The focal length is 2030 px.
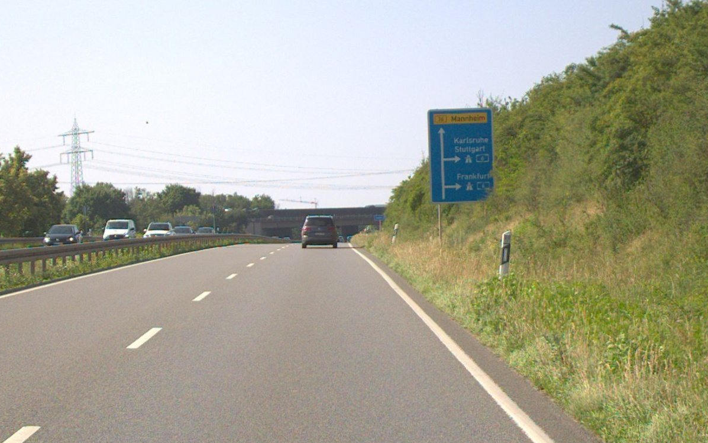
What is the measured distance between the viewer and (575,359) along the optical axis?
55.0 feet

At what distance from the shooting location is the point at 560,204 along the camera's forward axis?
57.1 meters

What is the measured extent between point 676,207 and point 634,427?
24669mm

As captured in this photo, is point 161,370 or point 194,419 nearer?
point 194,419

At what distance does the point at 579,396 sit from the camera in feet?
52.6

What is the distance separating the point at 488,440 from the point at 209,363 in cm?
663

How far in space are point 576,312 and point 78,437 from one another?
936cm

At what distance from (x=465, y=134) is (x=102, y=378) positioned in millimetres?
60883

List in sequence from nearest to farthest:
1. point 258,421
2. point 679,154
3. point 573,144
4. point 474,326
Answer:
1. point 258,421
2. point 474,326
3. point 679,154
4. point 573,144

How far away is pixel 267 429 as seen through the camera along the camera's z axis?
46.2 feet

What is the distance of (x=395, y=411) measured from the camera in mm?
15532

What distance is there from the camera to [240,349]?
21812 mm

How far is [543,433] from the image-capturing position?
555 inches

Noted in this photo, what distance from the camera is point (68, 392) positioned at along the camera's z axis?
16675 millimetres

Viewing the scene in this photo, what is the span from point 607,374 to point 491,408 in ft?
4.13

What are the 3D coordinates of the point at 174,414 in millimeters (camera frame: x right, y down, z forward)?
(-1337, 1423, 15052)

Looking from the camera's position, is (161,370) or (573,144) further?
(573,144)

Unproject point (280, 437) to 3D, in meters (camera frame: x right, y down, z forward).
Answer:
(-0.50, 1.44, 13.62)

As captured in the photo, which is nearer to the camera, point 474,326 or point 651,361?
point 651,361

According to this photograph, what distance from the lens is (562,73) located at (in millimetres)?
64500

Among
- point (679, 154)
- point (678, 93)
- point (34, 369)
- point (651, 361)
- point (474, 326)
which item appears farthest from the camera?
point (679, 154)

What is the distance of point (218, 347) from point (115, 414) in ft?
23.9

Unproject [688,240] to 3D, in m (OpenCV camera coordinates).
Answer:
(5.60, 0.31, 34.05)
